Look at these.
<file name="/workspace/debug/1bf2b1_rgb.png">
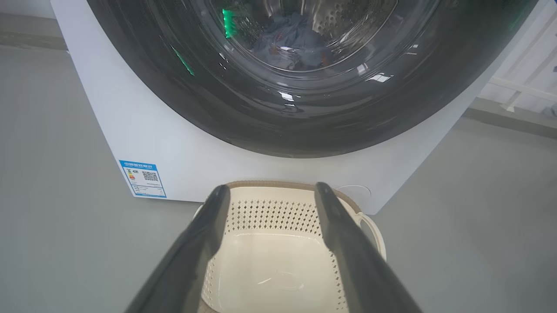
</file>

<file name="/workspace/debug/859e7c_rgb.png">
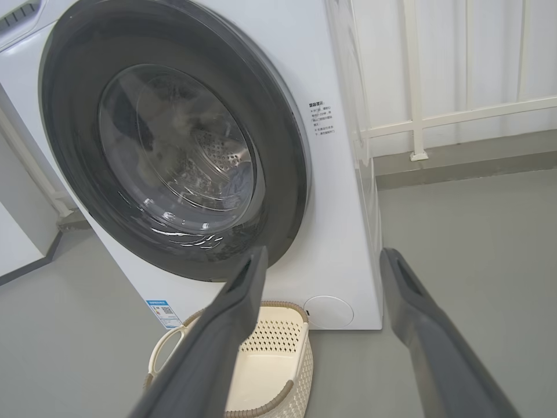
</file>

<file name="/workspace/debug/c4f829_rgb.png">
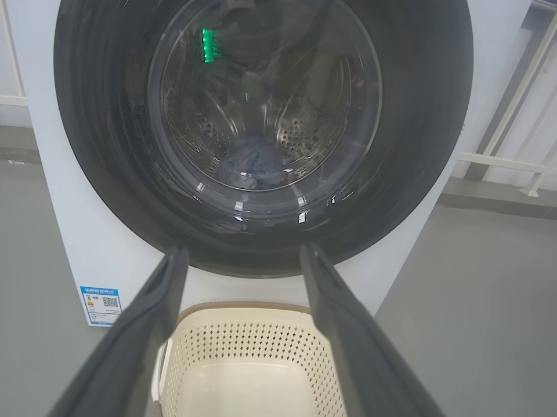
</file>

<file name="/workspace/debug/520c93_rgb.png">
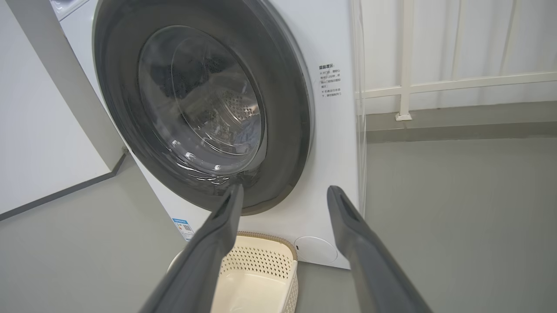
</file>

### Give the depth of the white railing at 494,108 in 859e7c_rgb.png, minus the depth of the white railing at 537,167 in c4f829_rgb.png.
-235 mm

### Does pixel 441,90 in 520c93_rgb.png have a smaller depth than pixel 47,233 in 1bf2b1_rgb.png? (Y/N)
N

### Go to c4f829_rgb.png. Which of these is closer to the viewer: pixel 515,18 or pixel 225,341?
pixel 515,18

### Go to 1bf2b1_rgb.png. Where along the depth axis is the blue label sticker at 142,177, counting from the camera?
427 mm

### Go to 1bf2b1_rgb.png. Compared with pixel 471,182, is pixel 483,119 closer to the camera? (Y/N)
N

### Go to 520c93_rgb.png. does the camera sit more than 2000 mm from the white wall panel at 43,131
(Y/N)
N

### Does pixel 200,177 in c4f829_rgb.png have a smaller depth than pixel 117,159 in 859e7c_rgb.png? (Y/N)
Y

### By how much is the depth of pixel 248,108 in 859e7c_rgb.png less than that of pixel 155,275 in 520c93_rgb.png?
244 mm

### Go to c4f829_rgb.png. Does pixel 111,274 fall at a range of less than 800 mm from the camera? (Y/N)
Y

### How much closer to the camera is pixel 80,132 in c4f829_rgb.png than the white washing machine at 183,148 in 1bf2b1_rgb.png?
79 mm

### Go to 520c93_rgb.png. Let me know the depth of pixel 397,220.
616 mm

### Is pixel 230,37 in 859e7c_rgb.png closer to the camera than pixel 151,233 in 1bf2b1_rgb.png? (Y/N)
Y

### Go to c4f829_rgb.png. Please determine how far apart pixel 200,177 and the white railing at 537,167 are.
1392 mm

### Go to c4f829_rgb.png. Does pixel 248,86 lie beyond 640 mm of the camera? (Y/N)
N

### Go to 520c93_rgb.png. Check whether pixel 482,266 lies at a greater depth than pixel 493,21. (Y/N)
N

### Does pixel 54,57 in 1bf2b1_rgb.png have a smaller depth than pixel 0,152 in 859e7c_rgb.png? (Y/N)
Y

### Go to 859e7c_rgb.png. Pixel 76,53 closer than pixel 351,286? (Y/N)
Y

